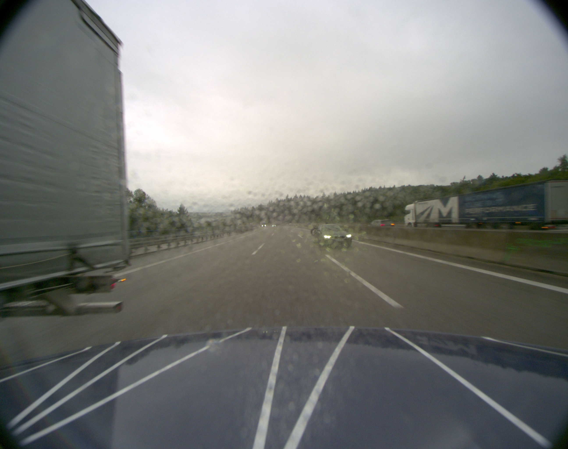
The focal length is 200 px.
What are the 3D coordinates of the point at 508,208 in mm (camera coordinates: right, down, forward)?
(18250, -1494, 16265)

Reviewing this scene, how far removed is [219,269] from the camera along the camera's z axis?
764 cm

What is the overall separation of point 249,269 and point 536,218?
68.1ft

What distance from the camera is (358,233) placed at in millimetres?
18168

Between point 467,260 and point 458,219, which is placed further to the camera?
point 458,219

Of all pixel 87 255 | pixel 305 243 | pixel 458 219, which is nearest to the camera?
pixel 87 255

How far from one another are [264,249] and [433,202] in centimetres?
2289

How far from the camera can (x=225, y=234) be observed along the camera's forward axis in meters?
34.2

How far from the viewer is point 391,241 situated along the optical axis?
1232 cm

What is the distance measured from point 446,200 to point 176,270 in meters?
27.1

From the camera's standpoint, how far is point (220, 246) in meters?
16.4

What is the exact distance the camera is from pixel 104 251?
2345mm

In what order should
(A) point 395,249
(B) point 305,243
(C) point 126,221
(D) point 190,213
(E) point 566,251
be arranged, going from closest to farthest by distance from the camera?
(C) point 126,221 < (E) point 566,251 < (A) point 395,249 < (B) point 305,243 < (D) point 190,213

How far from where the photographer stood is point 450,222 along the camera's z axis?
72.4 ft

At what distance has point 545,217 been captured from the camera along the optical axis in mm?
14007

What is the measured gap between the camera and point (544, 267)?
5.04 meters

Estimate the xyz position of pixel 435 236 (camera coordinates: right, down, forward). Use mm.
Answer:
(6672, 451, 8867)

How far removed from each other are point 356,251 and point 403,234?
9.24 feet

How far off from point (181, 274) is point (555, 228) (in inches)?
910

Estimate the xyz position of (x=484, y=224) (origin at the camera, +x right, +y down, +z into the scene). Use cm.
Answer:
(1836, -22, 1835)

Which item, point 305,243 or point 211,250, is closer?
point 211,250

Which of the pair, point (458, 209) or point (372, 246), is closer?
point (372, 246)

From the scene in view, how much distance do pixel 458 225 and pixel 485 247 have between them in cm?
1928
